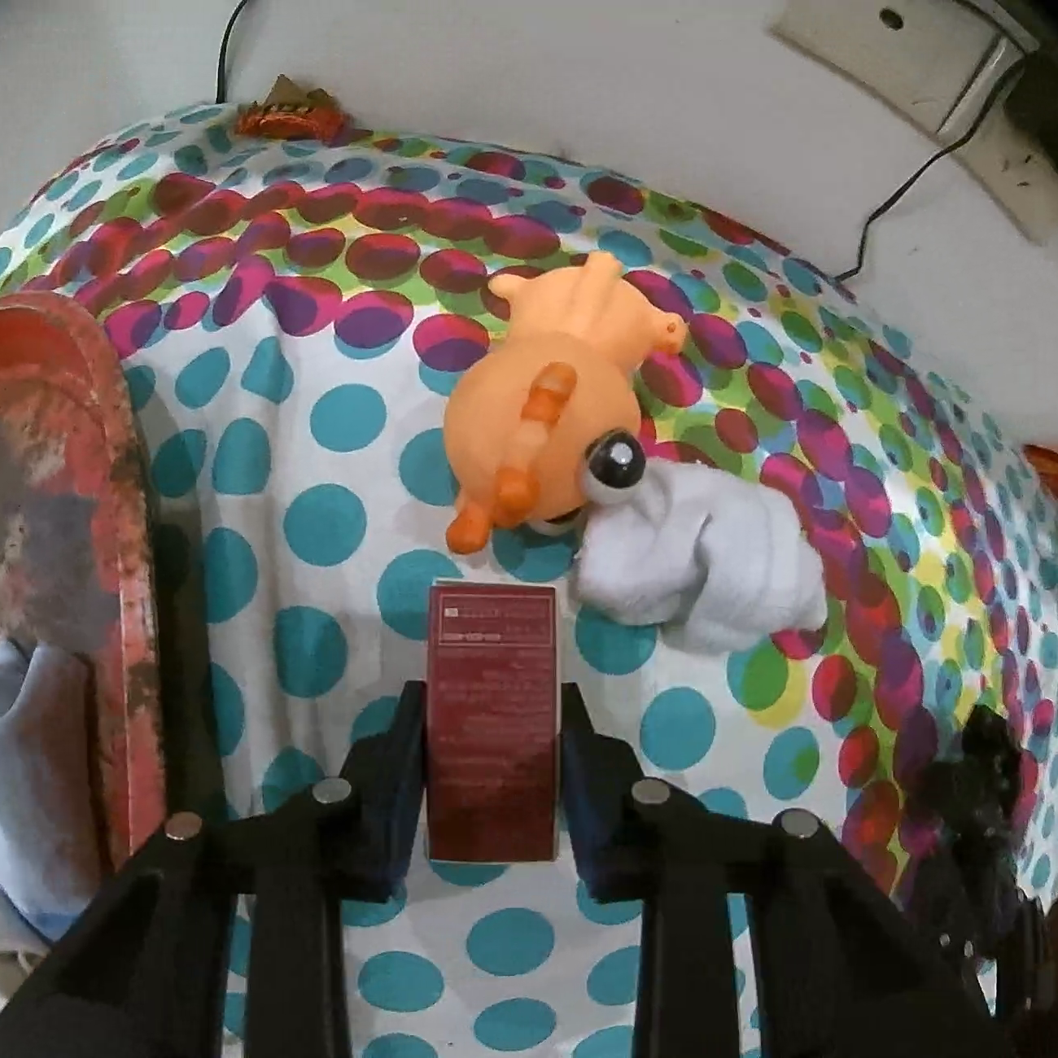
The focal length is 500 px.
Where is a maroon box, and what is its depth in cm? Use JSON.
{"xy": [491, 648], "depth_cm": 10.8}
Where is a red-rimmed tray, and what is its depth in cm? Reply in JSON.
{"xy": [66, 504], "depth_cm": 13.0}
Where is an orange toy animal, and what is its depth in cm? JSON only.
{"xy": [540, 424], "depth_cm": 9.4}
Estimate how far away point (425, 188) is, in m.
0.181
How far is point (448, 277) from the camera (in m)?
0.166
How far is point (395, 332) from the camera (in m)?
0.157
